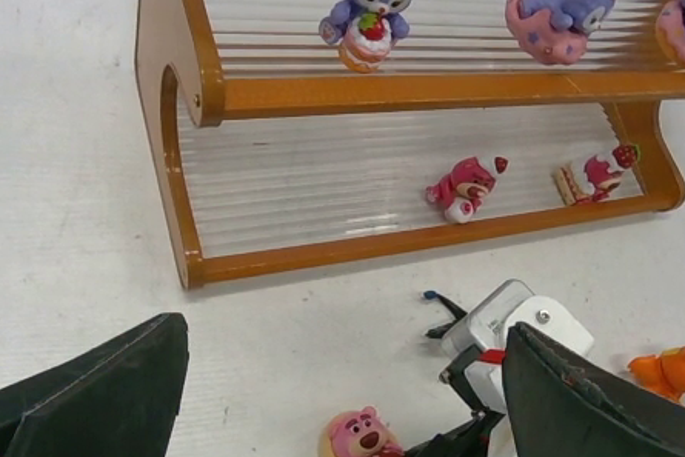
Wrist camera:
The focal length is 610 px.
Cutting a taut straight cable from the camera to each object, which object, the pink toy near <467, 185> or the purple long-eared toy near <368, 23>, gets the shorter cable?
[A] the pink toy
[B] the purple long-eared toy
[B] the purple long-eared toy
Which fits the blank to make this false, closer to or farther from: 'the pink toy near <467, 185> is ___ the camera than the purple long-eared toy near <368, 23>'?
[A] closer to
[B] farther from
[A] closer to
